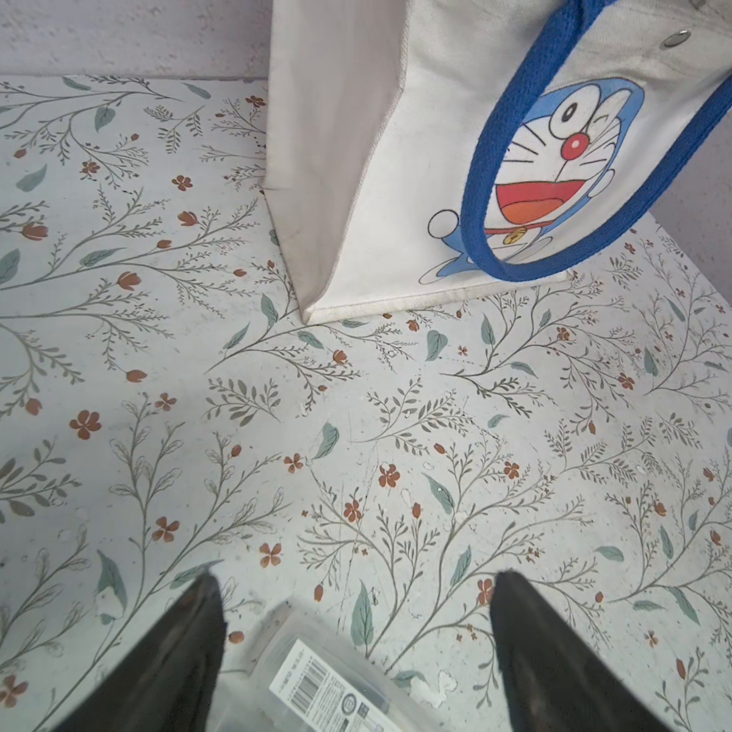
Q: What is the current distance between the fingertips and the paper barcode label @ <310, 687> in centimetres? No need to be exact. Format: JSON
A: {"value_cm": 16}
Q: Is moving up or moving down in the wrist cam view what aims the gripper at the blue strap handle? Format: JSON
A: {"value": "up"}
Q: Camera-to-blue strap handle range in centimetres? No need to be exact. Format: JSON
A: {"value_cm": 22}
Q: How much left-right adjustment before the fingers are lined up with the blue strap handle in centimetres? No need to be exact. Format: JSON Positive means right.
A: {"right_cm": 6}
